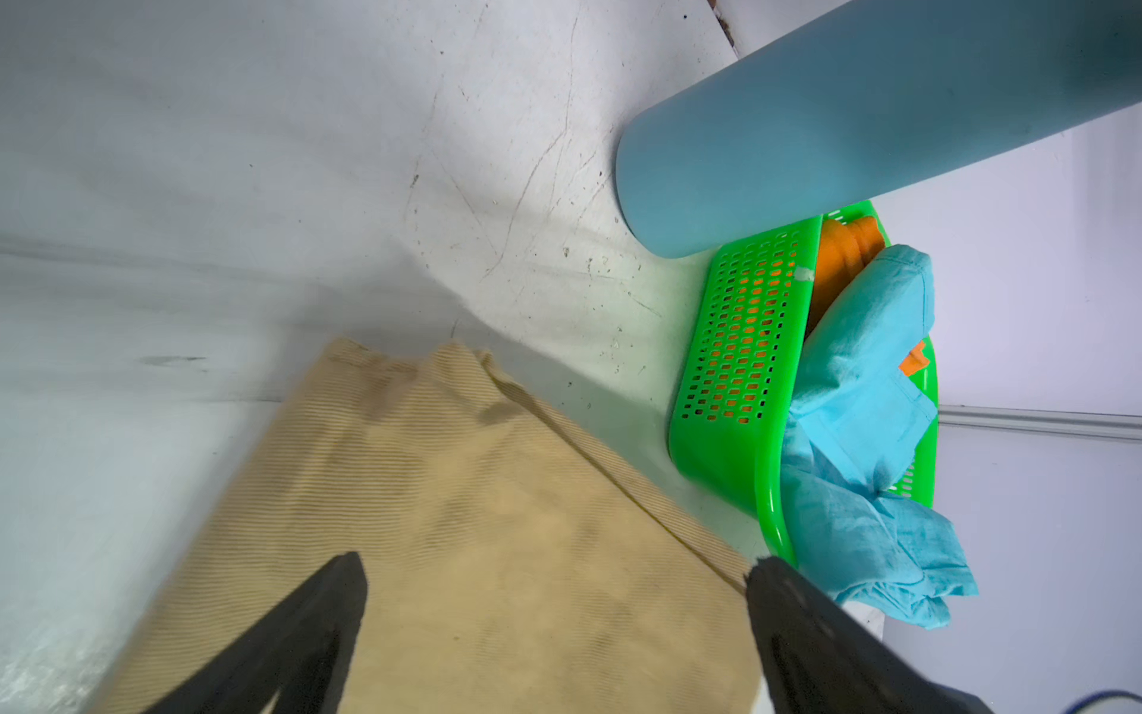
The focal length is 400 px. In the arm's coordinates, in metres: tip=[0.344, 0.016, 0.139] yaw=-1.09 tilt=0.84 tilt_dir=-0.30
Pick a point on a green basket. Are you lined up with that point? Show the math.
Green basket: pixel (735, 390)
Going straight down, the gripper lands at: (430, 497)
Offset right in the picture ≈ 0.187 m
Offset up in the picture ≈ 0.041 m
Picture right, in the arm's axes = (cos(yaw), sin(yaw)) = (cos(-1.09), sin(-1.09)) = (0.462, -0.887)
Picture up, in the arm's axes = (-sin(yaw), cos(yaw)) = (0.887, 0.462)
Move = offset right × picture right + offset up × picture up = 0.187 × (0.462, -0.887) + 0.041 × (0.887, 0.462) = (0.123, -0.147) m
Goal = tip + move = (0.344, 0.016) + (0.123, -0.147) = (0.467, -0.131) m
Length of the move = √(0.123² + (-0.147)²) = 0.192 m
Lined up (within 0.02 m)? 0.192 ≥ 0.02, so no
